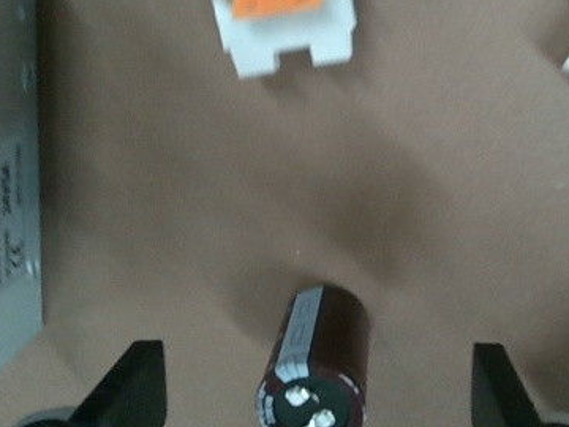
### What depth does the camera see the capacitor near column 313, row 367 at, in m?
0.164 m

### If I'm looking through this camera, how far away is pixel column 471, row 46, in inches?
6.8 in

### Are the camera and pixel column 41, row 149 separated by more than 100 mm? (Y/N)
Y

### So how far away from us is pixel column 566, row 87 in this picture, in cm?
17.1 cm

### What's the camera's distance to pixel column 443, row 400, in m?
0.212 m

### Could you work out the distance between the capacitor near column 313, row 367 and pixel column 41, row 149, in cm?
11.2 cm

